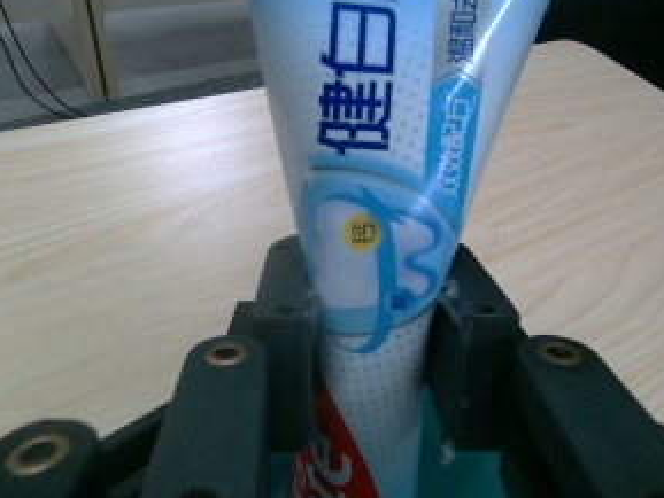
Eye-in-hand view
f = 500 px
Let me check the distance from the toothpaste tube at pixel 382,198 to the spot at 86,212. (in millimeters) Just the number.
226
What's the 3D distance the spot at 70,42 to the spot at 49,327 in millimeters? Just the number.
1494
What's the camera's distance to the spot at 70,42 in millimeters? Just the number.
1405
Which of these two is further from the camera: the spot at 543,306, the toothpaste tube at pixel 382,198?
spot at 543,306
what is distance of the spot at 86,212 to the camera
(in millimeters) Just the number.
256
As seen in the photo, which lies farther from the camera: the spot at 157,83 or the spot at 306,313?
spot at 157,83
